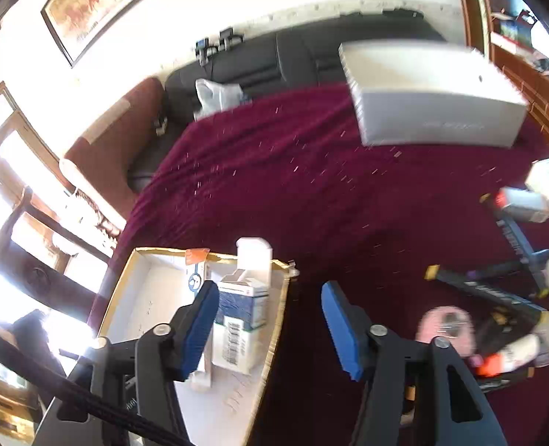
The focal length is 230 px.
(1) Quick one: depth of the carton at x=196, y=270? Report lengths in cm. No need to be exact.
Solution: Close to 22 centimeters.
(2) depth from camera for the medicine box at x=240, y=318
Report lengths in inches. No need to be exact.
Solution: Somewhere near 7 inches.
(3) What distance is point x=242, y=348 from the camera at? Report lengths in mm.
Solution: Somewhere near 157 millimeters.
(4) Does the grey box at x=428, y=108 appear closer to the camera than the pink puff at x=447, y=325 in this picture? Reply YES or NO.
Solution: NO.
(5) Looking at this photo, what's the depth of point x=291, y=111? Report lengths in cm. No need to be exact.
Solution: Looks like 42 centimeters.
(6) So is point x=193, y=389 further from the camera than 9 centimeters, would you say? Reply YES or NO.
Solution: YES.
